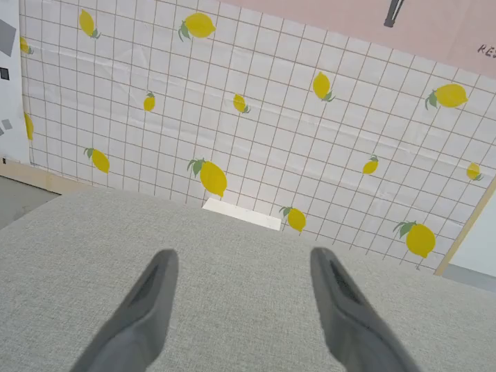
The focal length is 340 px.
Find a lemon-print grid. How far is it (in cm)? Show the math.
Position in the image: (295, 170)
Opposite edges: (24, 59), (491, 179)
Size in the image = sqrt((491 - 24)^2 + (179 - 59)^2) = 482 px
Real size ≈ 125.2 cm
Distance from the camera = focal length * real size / size in the image = 340 * 125.2 / 482 = 88.3 cm
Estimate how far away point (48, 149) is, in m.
1.024
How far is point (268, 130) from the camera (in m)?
0.869
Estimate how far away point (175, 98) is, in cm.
87.4
